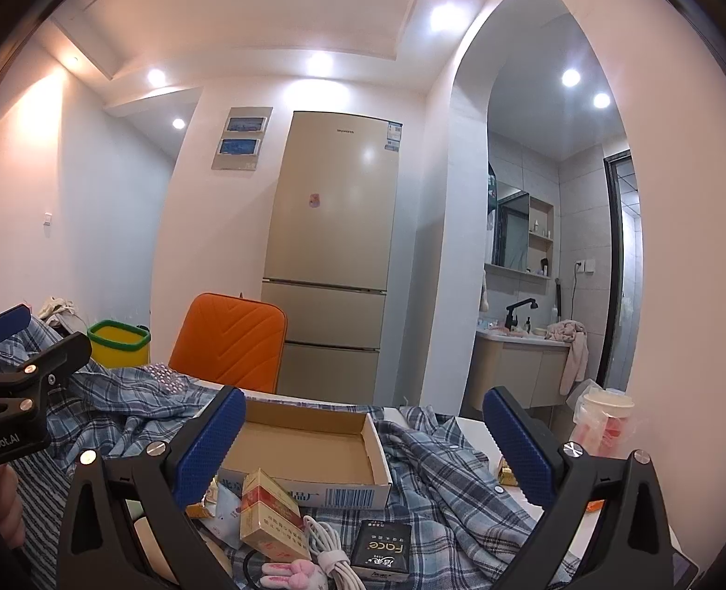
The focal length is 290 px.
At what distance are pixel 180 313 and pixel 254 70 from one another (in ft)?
5.95

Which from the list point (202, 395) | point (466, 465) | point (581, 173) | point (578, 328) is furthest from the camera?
point (581, 173)

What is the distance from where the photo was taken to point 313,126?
1.14 m

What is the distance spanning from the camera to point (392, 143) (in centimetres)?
118.9

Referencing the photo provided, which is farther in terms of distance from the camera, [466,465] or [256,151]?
[256,151]

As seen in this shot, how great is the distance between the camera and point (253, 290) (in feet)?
5.32

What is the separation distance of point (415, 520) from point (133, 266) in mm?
3533

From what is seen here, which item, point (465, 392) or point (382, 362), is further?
point (382, 362)

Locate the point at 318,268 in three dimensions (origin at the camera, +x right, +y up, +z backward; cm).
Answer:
(-18.4, 11.1, -116.1)

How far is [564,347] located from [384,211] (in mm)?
1322

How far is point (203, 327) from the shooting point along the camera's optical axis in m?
0.66

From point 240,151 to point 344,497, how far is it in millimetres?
1939

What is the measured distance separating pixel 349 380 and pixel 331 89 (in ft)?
6.20

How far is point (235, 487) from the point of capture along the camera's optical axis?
0.22m

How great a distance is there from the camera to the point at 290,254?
45.11 inches

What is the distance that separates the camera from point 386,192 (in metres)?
1.19

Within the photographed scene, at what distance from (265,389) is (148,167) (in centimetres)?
338.1

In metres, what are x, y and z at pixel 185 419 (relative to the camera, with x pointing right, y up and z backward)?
(-0.277, -0.191, -0.351)

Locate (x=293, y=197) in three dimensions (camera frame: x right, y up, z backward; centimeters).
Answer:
(-29.6, 41.6, -114.0)

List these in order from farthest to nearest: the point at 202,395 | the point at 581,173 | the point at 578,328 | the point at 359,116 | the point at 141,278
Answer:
the point at 141,278 → the point at 581,173 → the point at 578,328 → the point at 359,116 → the point at 202,395

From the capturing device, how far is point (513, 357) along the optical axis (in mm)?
1342

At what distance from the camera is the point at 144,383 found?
359mm

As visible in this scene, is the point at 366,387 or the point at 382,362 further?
the point at 382,362
